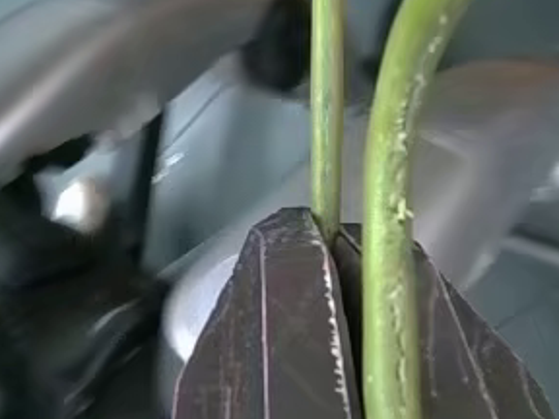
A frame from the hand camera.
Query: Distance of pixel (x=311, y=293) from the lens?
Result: Estimated at 70 mm.
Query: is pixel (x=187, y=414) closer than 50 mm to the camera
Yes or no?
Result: no
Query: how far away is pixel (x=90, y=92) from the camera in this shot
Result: 439 mm from the camera.
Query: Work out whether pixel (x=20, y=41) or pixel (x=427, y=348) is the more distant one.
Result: I think pixel (x=20, y=41).
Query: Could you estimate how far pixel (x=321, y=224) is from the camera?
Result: Approximately 84 mm.
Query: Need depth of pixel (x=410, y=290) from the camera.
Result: I'd say 65 mm.
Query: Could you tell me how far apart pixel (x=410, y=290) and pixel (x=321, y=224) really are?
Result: Just about 21 mm.
